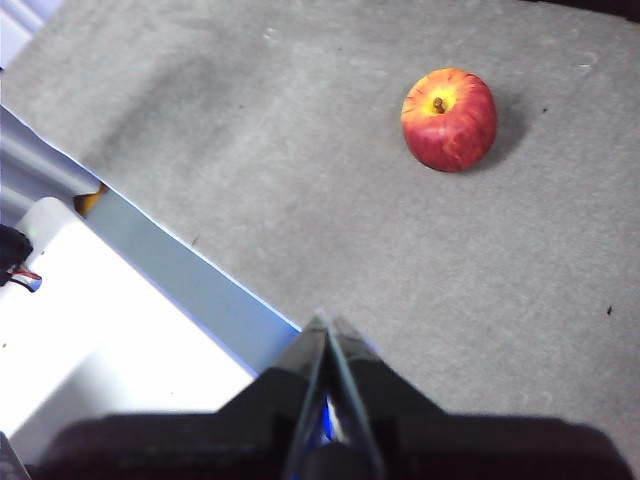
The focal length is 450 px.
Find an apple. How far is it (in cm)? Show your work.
Position in the image: (447, 117)
Endpoints: (436, 70), (461, 169)
Size in pixels = sqrt((461 - 436)^2 + (169 - 70)^2) = 102 px
Real size: about 7.6 cm
Depth = focal length * real size / size in pixels = 450 * 7.6 / 102 = 33.5 cm
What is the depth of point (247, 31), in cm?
54.3
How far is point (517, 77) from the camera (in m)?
0.39
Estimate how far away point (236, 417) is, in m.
0.06
